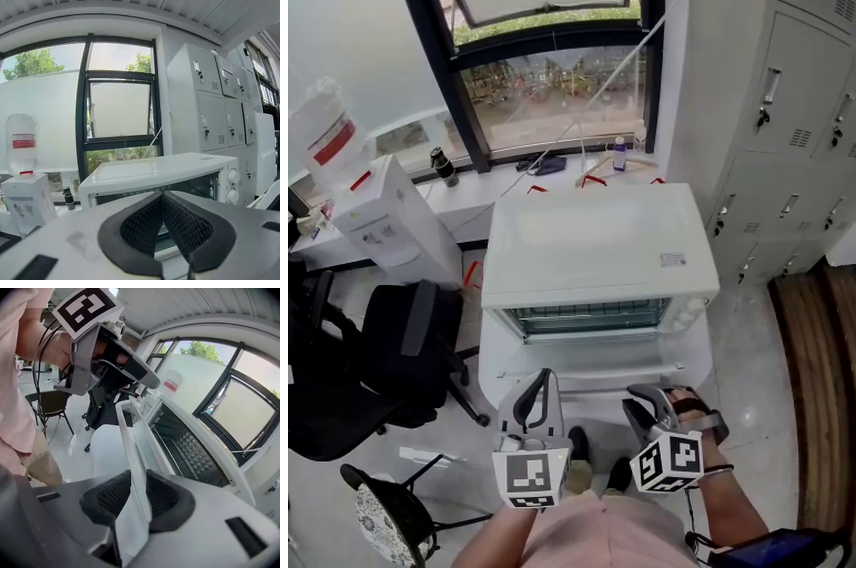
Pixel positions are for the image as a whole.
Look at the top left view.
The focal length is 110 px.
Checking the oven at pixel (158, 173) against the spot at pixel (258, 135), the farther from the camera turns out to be the spot at pixel (258, 135).
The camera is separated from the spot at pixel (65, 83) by 120 cm.
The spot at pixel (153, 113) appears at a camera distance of 135 cm.
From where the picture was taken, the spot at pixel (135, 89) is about 141 cm away.
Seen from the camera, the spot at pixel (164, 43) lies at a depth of 111 cm.
